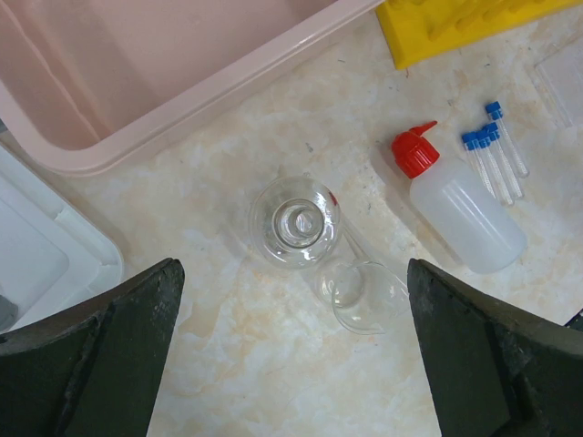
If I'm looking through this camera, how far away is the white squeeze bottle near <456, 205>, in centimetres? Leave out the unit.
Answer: 34
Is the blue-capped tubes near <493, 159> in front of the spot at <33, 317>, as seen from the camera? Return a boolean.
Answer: False
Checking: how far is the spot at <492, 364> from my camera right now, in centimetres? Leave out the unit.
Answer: 9
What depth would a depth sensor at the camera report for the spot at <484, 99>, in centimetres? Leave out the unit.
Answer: 40
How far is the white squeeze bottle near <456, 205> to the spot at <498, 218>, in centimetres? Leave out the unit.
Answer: 4
